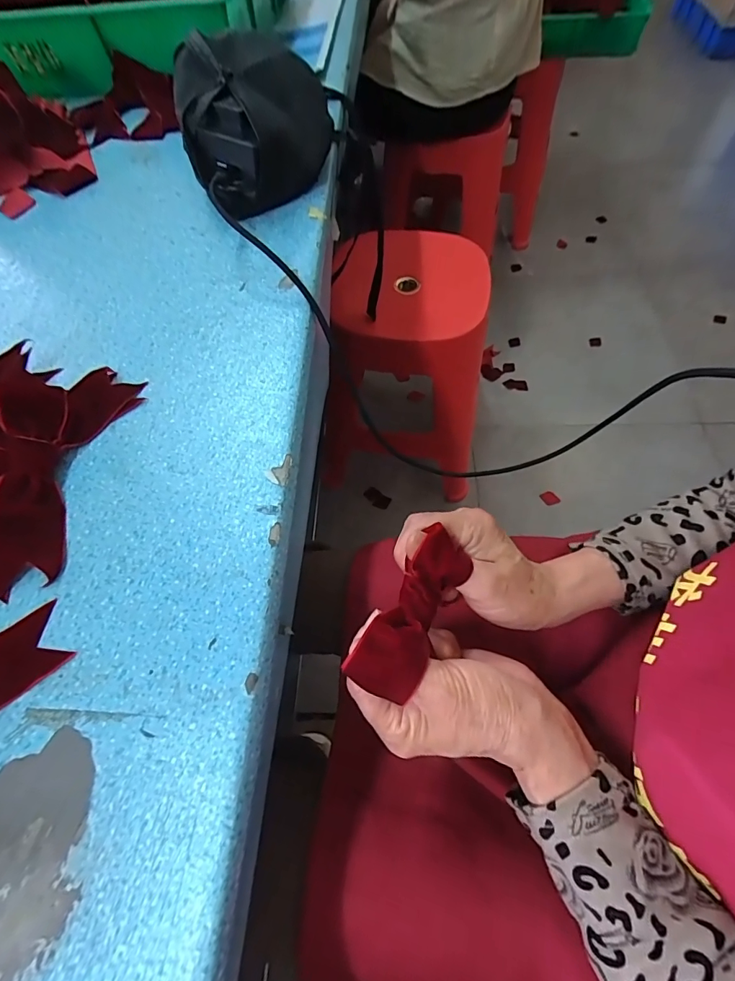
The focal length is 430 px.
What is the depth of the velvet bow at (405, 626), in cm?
24.3
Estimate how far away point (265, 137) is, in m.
0.386
